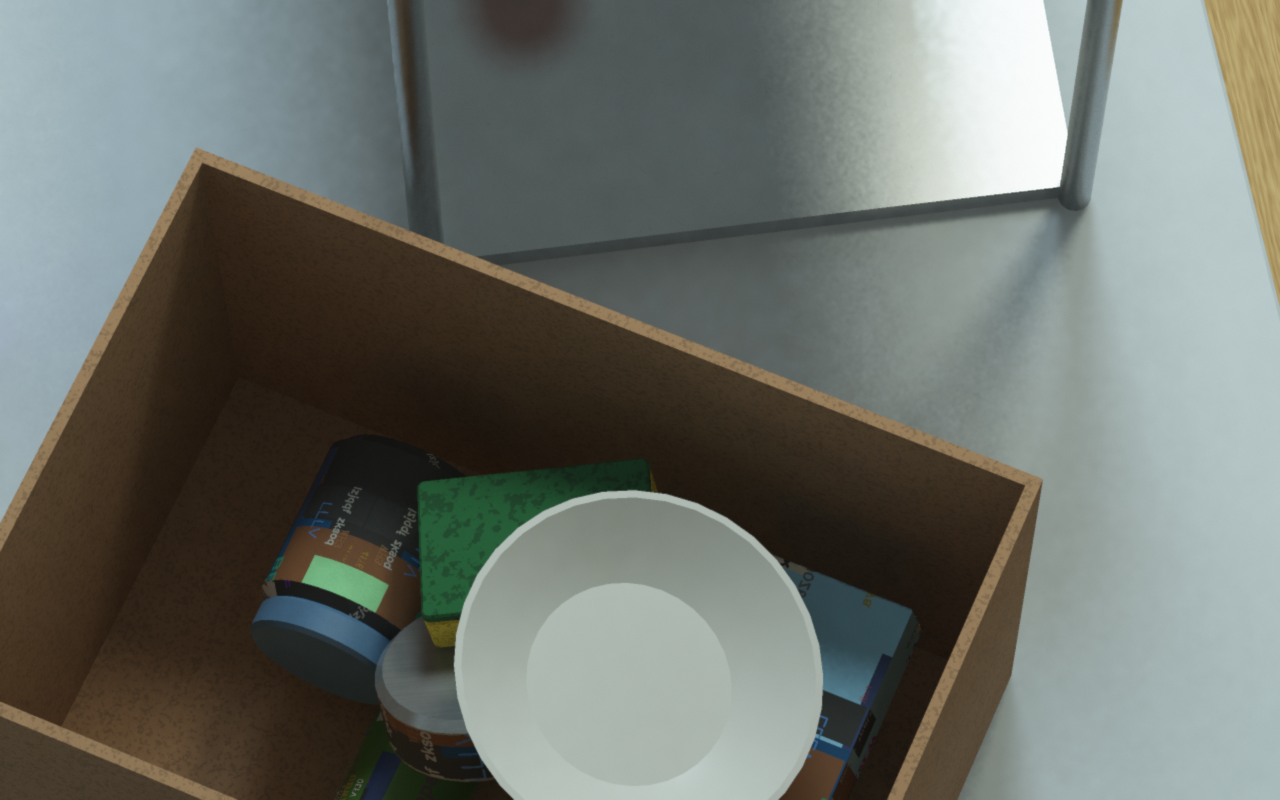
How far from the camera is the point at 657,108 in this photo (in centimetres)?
252.8

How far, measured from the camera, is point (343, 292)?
2345 millimetres

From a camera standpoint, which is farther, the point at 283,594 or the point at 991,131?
the point at 991,131

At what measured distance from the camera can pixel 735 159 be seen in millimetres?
2517

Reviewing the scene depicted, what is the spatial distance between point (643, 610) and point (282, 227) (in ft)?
0.737

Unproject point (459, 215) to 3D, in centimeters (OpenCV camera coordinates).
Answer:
(-8.2, -8.4, 250.6)

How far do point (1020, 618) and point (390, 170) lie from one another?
0.381 metres

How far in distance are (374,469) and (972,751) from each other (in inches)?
11.35

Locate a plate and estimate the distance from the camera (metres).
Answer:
(637, 657), 2.259 metres

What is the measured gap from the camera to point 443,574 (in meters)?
2.290

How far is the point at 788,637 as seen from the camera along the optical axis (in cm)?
225.9

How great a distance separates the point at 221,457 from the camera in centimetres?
246.7

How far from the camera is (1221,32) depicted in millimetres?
3399

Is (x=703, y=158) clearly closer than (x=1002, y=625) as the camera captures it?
No

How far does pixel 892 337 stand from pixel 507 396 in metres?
0.213

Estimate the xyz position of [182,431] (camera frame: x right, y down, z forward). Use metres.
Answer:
(-0.202, 0.014, 2.423)

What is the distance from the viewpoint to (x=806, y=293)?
8.210ft

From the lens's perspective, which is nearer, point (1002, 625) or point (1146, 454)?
point (1002, 625)
